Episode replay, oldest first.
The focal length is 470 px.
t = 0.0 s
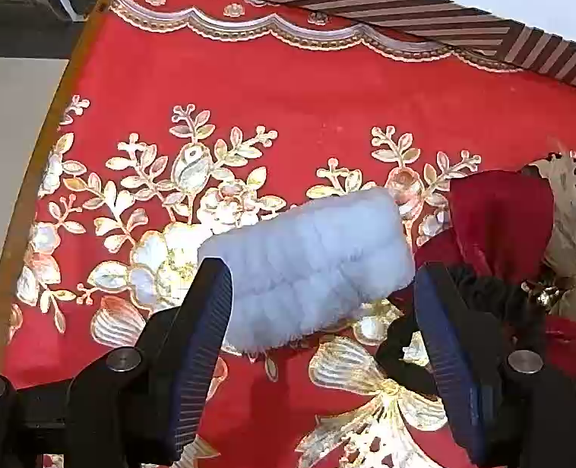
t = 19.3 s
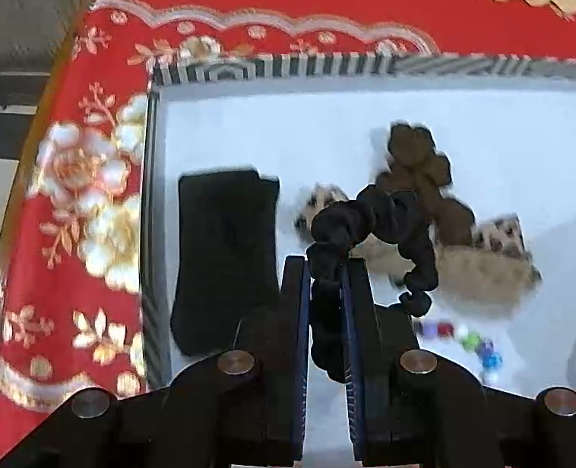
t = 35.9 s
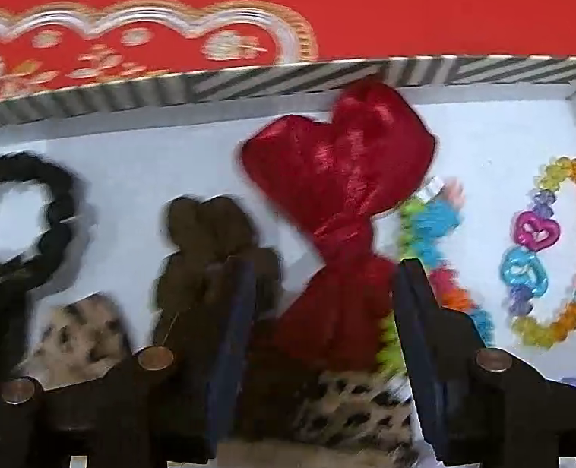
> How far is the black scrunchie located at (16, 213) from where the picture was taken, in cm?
17.5 cm
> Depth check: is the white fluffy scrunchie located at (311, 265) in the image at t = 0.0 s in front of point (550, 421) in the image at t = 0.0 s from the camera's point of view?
no
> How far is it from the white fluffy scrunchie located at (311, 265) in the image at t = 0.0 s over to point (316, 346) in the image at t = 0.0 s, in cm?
4.7 cm
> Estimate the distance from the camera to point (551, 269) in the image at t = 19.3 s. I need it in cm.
25.9 cm
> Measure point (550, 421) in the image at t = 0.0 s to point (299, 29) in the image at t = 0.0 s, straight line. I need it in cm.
23.5 cm
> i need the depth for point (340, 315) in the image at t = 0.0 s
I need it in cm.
18.1 cm
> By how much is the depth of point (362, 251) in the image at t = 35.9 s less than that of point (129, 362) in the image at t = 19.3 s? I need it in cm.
7.5 cm
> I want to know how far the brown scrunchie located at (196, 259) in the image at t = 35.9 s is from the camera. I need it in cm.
15.2 cm
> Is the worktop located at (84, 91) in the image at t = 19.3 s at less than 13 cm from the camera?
no
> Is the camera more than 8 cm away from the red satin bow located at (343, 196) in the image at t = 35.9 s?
yes
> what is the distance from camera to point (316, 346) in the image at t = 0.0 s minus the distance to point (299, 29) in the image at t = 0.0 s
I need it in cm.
-4.2 cm
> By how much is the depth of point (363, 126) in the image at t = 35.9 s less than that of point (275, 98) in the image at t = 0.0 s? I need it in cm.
7.0 cm
